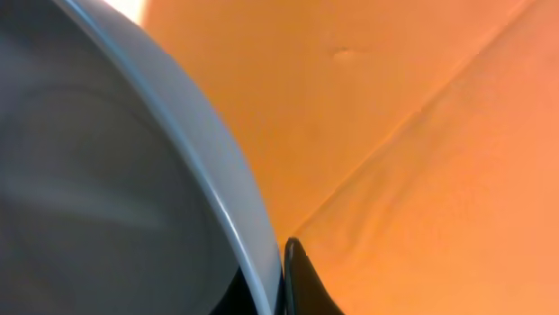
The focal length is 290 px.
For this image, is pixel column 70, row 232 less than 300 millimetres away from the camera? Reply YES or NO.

YES

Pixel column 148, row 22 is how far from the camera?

436 millimetres

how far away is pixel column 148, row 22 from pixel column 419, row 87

391 millimetres

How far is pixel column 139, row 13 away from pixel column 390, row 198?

453 millimetres

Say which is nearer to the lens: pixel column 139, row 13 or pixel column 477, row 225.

pixel column 477, row 225

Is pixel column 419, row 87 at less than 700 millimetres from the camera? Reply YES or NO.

YES

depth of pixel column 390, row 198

390 millimetres

